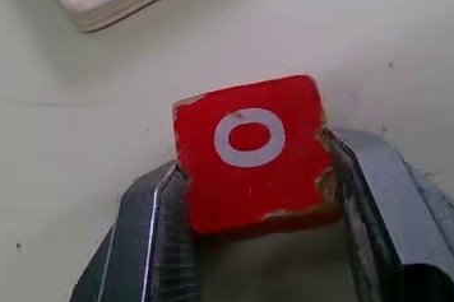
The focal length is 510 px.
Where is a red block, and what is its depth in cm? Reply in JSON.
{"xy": [253, 140], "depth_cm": 10.2}
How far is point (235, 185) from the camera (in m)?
0.099
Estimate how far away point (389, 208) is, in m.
0.069
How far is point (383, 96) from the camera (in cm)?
11.9
